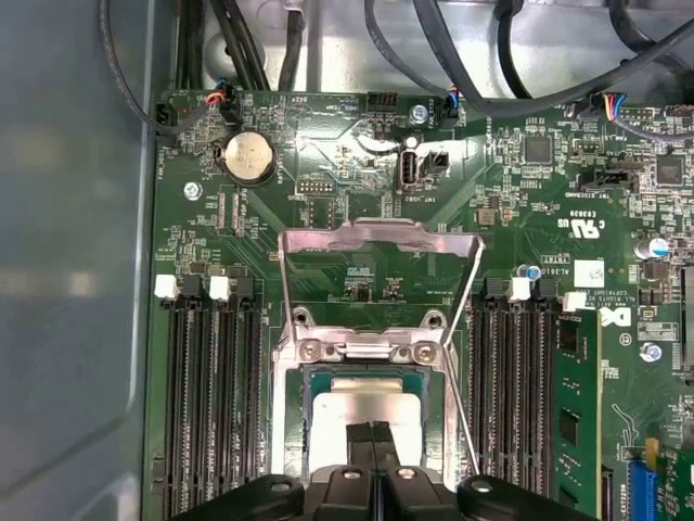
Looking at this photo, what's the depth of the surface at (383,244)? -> Roughly 18.0 centimetres.
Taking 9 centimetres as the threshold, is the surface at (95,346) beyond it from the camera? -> Yes.
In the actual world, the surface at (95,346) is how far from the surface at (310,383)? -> Roughly 7.9 centimetres.
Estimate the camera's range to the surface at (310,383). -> Roughly 17.3 centimetres.
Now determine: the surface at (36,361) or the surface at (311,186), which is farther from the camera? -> The surface at (311,186).
